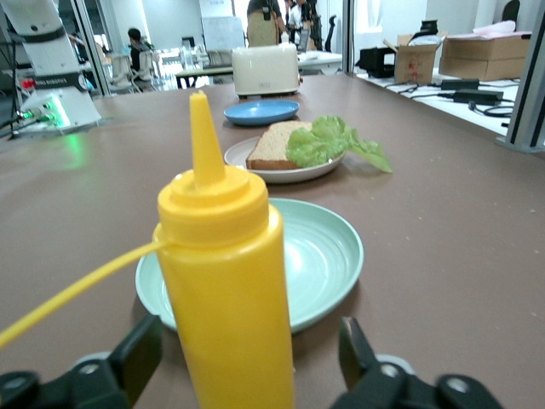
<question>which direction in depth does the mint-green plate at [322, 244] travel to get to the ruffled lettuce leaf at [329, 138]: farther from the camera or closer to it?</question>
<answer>farther</answer>
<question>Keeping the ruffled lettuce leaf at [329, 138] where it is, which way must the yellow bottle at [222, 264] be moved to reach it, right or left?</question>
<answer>right</answer>
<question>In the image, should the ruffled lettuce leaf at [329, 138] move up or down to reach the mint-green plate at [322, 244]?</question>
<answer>down</answer>
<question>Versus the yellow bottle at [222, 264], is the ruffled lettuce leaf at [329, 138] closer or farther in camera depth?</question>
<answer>farther</answer>
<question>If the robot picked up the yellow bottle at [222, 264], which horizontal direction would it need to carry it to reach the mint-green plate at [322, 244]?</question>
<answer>right</answer>
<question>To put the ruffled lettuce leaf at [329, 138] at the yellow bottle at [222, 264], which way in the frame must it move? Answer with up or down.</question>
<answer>down</answer>
